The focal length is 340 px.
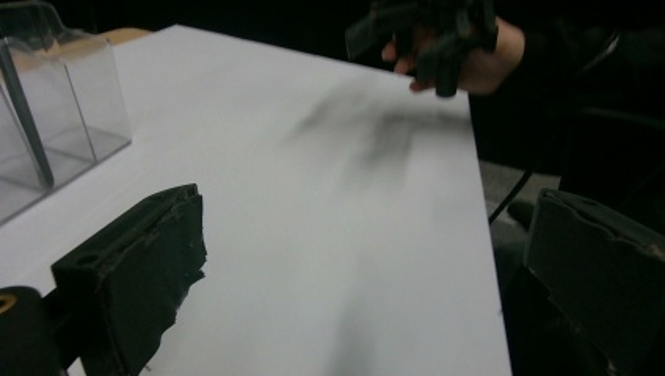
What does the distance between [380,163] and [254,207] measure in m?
0.137

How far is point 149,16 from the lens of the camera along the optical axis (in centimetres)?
127.1

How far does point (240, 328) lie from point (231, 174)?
0.140 metres

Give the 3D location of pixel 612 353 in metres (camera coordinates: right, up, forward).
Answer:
(0.054, -0.032, 0.066)

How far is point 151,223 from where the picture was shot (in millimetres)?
71

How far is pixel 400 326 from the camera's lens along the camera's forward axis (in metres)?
0.199

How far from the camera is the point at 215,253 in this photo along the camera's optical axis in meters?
0.220

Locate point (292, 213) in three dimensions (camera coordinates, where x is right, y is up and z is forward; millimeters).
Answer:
(-31, -19, 260)

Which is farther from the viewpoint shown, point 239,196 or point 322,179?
point 322,179

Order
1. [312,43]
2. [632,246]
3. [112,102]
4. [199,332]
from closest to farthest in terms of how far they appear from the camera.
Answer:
[632,246] < [199,332] < [112,102] < [312,43]

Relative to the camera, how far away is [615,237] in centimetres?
6.5

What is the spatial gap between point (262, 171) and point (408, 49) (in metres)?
0.196

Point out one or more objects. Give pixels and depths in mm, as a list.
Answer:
- box [54, 118]: 223 mm

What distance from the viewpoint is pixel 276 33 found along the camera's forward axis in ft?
4.017

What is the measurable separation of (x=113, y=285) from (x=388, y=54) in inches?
13.65

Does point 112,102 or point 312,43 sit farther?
point 312,43

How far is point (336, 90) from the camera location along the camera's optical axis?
1.533 ft

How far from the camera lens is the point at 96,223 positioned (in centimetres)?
22.3
